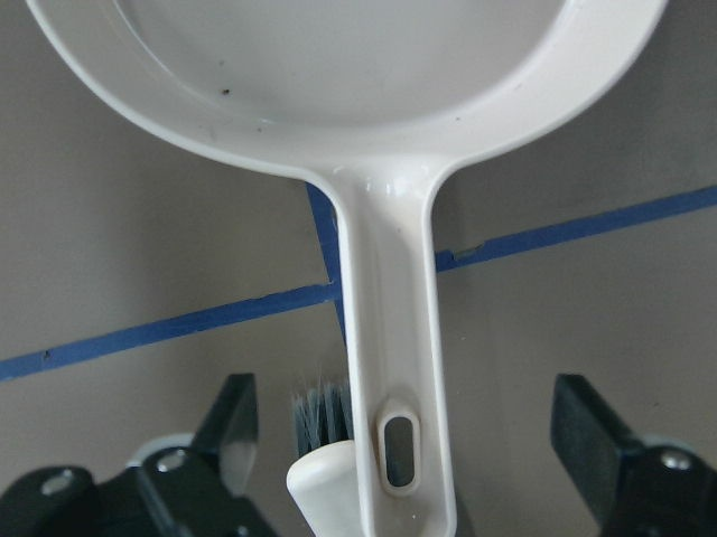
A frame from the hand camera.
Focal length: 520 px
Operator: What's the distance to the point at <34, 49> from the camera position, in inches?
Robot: 8.4 inches
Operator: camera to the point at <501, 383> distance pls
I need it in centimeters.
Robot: 26.6 centimeters
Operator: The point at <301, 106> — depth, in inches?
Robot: 9.0 inches
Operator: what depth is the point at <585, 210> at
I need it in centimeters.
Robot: 25.3 centimeters
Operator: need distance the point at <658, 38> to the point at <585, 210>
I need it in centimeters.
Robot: 8.5 centimeters
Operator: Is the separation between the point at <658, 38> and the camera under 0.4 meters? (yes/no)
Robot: Yes
